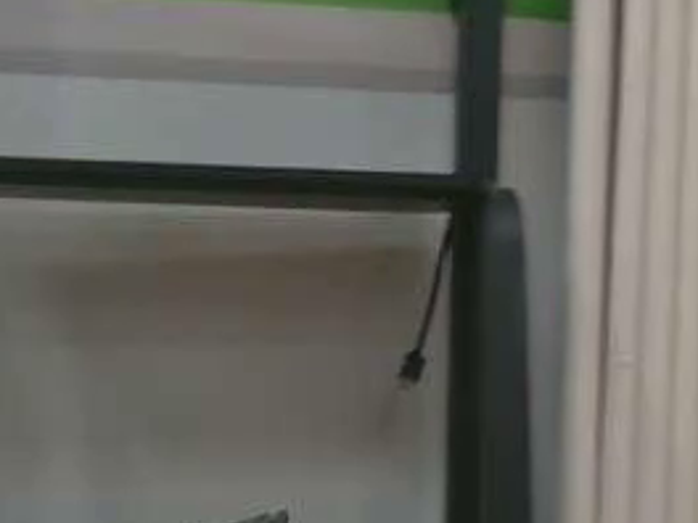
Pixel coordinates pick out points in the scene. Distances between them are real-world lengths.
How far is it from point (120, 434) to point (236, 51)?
16.26 inches

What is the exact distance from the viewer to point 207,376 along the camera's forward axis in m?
1.101

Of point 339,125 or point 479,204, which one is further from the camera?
point 339,125

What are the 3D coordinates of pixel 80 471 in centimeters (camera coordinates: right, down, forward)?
(-27.2, 21.8, 109.8)

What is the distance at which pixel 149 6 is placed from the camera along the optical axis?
3.568 ft

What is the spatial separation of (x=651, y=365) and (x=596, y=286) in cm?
9.3

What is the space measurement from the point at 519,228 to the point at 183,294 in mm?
392

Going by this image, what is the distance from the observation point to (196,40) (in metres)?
1.090

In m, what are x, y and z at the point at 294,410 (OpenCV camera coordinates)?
(-0.054, 0.159, 1.106)

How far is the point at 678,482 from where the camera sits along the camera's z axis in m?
0.967

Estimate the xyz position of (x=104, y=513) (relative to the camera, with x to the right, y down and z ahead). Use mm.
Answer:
(-249, 263, 1100)

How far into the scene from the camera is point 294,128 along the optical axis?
3.601 feet

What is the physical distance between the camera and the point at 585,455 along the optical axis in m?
0.973

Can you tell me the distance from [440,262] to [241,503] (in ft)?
1.104

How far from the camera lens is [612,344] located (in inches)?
38.26

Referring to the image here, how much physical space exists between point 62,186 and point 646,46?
0.542 m

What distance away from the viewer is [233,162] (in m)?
1.097

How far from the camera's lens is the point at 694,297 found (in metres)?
0.968

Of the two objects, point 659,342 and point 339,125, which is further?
point 339,125

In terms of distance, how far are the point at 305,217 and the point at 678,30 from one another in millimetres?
422
